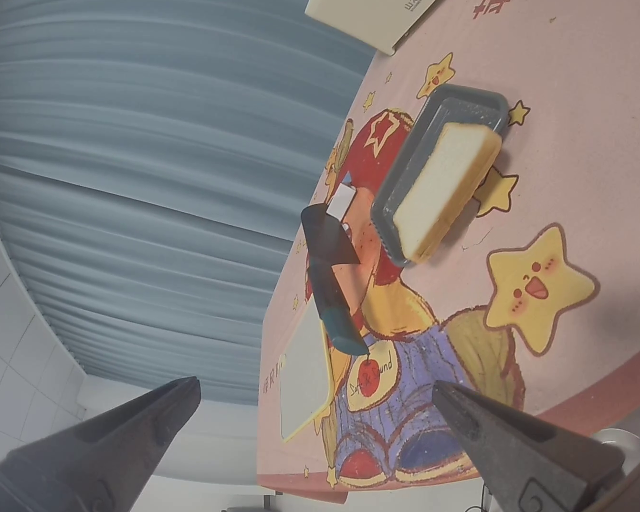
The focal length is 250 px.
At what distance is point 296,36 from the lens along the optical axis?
0.708 m

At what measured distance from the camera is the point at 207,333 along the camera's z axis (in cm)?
186.9

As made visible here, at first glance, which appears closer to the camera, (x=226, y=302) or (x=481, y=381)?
(x=481, y=381)

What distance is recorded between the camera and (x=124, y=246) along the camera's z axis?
3.980ft

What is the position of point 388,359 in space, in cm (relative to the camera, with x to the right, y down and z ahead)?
(6.0, 9.0, 20.3)

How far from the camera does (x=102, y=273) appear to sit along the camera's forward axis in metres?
1.330

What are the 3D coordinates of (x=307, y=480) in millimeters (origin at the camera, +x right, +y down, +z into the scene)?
(-18, 318, 273)

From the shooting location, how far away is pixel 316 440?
285 millimetres

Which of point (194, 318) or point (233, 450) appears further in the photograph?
point (233, 450)

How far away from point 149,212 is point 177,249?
0.268 m

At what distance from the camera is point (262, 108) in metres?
0.871

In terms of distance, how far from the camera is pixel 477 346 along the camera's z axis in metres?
0.127

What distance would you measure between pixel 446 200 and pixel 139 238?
150.1cm

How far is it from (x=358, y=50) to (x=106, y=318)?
8.208ft

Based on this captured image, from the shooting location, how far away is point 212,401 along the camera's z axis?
116.44 inches

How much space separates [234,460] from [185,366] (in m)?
1.747

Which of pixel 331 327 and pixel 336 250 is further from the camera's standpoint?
pixel 336 250
